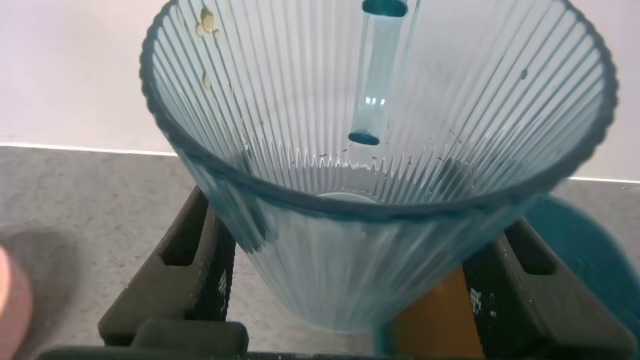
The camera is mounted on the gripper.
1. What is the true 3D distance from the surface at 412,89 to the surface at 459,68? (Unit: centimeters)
About 2.1 centimeters apart.
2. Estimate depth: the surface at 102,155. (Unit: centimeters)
The camera is 41.2 centimeters from the surface at 102,155.
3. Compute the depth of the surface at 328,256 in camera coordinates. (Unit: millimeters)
Maybe 66 millimeters.
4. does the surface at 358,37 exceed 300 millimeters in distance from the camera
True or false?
false
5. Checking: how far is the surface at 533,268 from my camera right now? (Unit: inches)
I'd say 3.2 inches.
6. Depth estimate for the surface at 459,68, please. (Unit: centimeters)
The surface at 459,68 sits about 11.5 centimeters away.
